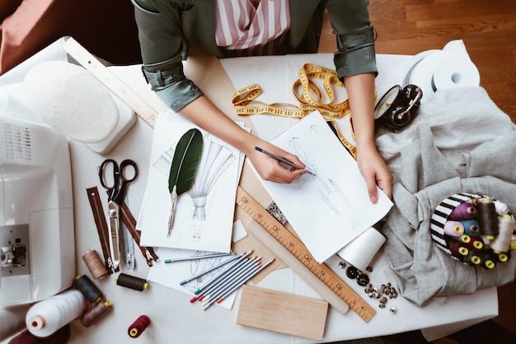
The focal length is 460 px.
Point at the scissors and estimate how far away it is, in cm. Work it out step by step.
Pixel: (115, 198)
Endpoints: (113, 269), (115, 161)
Span in the image = sqrt((115 - 113)**2 + (269 - 161)**2) = 108 px
Real span ~ 26.1 cm
Depth = focal length * real span / span in the image = 460 * 26.1 / 108 = 111.2 cm
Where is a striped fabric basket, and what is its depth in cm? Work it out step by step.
Pixel: (474, 230)
Endpoints: (433, 212), (515, 246)
Span in the image = sqrt((515 - 433)**2 + (246 - 212)**2) = 89 px
Real span ~ 17.8 cm
Depth = focal length * real span / span in the image = 460 * 17.8 / 89 = 92.0 cm
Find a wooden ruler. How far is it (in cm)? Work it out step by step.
Pixel: (302, 259)
Endpoints: (236, 197), (368, 320)
Span in the image = sqrt((368 - 236)**2 + (320 - 197)**2) = 180 px
Real span ~ 41.8 cm
Depth = focal length * real span / span in the image = 460 * 41.8 / 180 = 106.8 cm
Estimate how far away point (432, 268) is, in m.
0.99
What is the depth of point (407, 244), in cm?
102.4
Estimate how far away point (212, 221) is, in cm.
108.6
